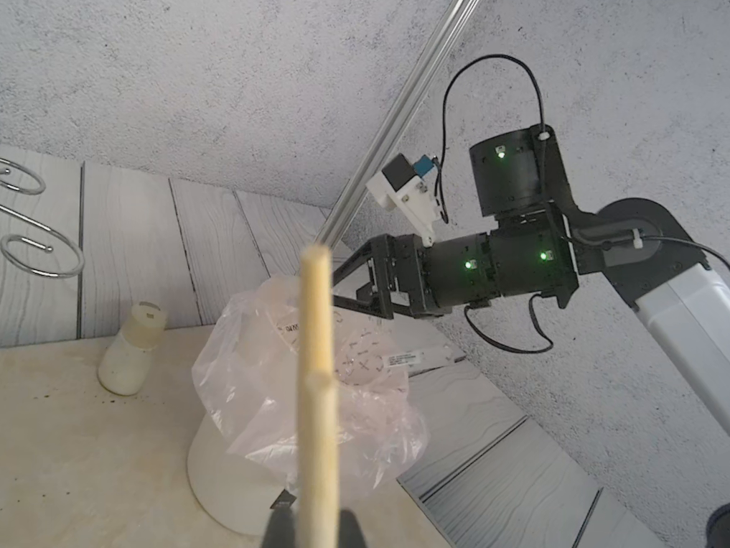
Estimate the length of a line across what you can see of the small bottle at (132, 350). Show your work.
Actual span ~ 12.2 cm
Endpoints: (112, 392), (155, 304)
Span in the image = sqrt((155 - 112)**2 + (392 - 304)**2) = 98 px
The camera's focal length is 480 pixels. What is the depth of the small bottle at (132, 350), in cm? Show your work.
Depth = focal length * actual span / span in the image = 480 * 12.2 / 98 = 59.8 cm
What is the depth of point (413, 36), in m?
0.809
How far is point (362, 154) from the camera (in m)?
0.908
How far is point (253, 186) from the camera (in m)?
0.771
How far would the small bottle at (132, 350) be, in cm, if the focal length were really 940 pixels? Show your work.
Depth = focal length * actual span / span in the image = 940 * 12.2 / 98 = 117.0 cm
